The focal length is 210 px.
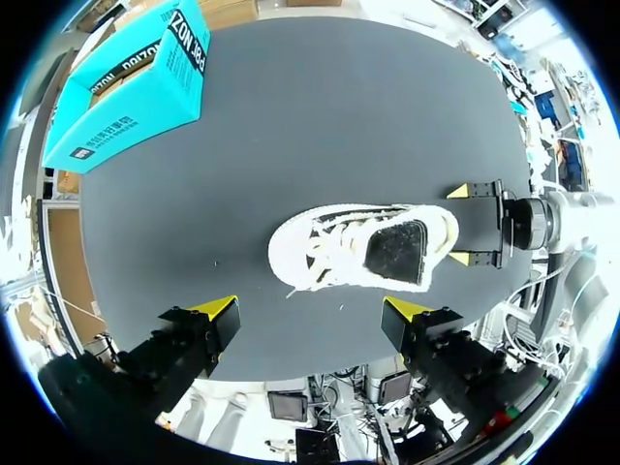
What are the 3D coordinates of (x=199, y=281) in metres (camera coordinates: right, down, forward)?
(-0.170, 0.081, 0.268)

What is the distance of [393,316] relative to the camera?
91 millimetres

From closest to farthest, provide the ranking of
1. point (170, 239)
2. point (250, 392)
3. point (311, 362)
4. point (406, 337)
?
point (406, 337) → point (170, 239) → point (311, 362) → point (250, 392)

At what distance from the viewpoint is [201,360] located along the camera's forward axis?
6.2 cm

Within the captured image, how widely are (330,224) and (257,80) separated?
0.841ft

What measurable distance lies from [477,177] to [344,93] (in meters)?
0.296

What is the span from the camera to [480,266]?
309 millimetres

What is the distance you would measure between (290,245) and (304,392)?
948mm

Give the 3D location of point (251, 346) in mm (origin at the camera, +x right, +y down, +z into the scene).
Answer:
(-98, 191, 280)

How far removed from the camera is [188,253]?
264 mm

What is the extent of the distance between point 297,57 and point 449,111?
0.301 m

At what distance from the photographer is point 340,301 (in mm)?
286

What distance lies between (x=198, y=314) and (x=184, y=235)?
0.764 feet

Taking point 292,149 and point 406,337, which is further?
point 292,149

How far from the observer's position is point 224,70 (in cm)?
24.9

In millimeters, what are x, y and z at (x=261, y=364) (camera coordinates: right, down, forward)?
(-86, 233, 284)

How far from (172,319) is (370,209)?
23.3cm

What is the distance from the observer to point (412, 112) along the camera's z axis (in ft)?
0.911

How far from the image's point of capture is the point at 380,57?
26.8 centimetres

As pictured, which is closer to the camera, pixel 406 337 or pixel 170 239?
pixel 406 337

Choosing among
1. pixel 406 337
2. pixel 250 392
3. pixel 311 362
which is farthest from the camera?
pixel 250 392

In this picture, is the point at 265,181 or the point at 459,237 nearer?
the point at 265,181

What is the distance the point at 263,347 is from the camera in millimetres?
282
